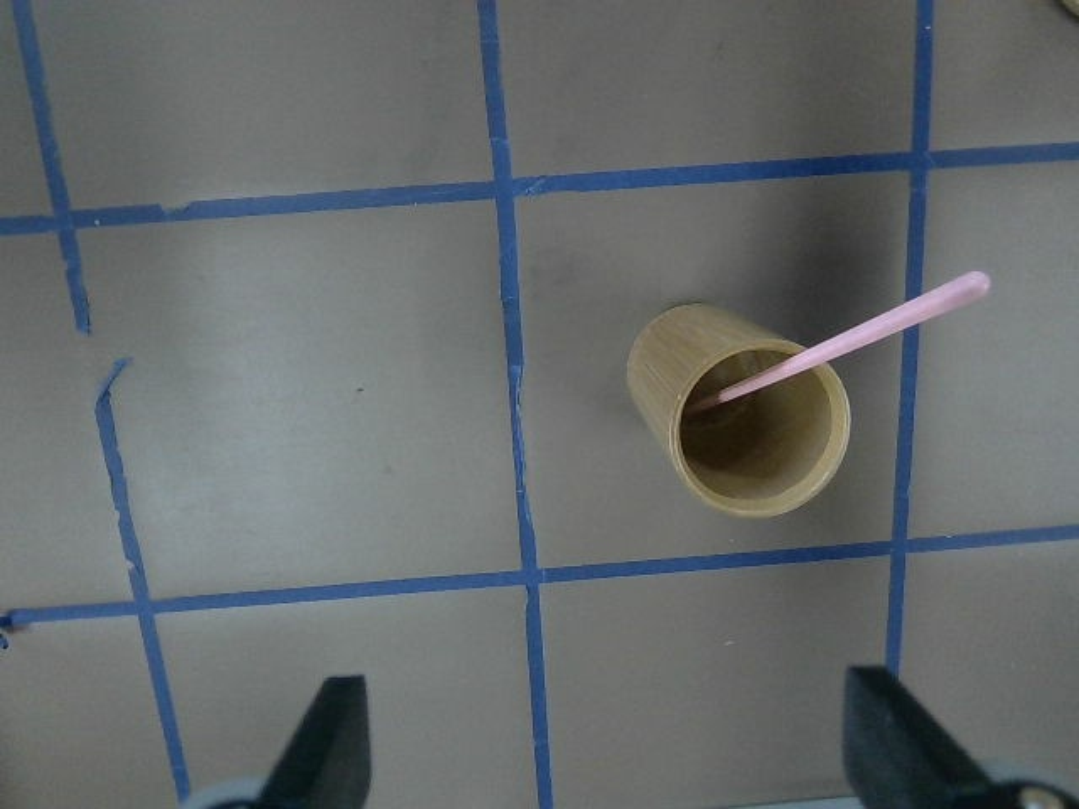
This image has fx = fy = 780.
[request] What's the actual width across the cylinder in centimeters?
[reply] approx. 7.9 cm
[request] I'd like the distance from the camera to the cylinder. Give it in centimeters.
[reply] approx. 41.1 cm
